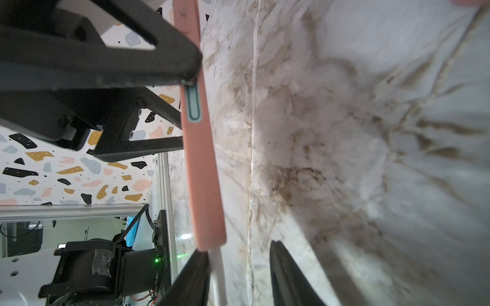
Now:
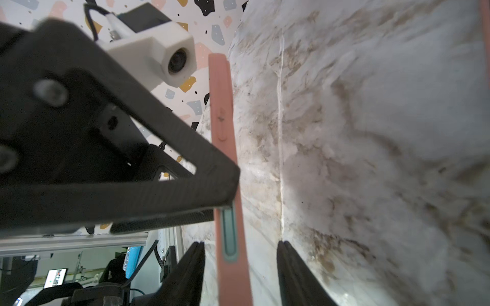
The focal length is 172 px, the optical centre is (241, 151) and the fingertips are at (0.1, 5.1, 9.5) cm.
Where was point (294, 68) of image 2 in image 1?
[269, 9]
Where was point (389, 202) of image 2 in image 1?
[342, 123]
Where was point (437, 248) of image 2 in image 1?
[377, 157]
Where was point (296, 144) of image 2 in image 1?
[267, 88]
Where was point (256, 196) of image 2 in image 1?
[231, 147]
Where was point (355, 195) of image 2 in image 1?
[313, 124]
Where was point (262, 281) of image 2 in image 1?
[233, 223]
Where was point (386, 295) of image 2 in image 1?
[331, 210]
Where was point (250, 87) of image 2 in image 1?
[230, 40]
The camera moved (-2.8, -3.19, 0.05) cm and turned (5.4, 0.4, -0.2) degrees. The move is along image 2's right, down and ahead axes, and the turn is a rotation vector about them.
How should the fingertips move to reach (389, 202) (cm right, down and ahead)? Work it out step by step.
Same point in image 1: (342, 123)
Lens distortion: small, but non-square pixels can throw off triangulation
Estimated depth ≈ 9.7 cm
Right of the camera ≈ 8.4 cm
Down from the camera ≈ 2.7 cm
Offset = (right, down, depth) - fingertips = (8.4, 2.7, 9.7) - (0.1, 5.1, 9.5) = (8.3, -2.4, 0.2) cm
Would the fingertips close on that exact spot? no
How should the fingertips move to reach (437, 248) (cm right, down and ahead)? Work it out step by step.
Same point in image 1: (377, 157)
Lens distortion: small
Without the rotation = (377, 157) rotated by (-5.4, -0.4, 0.2) degrees = (376, 174)
Shift in y = 174 - 248 = -74 px
Pixels from centre = 174 - 151 = 23 px
Depth = (focal length · move down - pixels from centre · move ahead) / shift = (172 · (-3.19) - 23 · 0.05) / (-74) = (-548.68 - 1.15) / (-74) = -549.83 / (-74) = 7.4 cm
Right of the camera ≈ 8.5 cm
Down from the camera ≈ 3.9 cm
Offset = (right, down, depth) - fingertips = (8.5, 3.9, 7.4) - (0.1, 5.1, 9.5) = (8.4, -1.2, -2.1) cm
Would the fingertips close on that exact spot? no
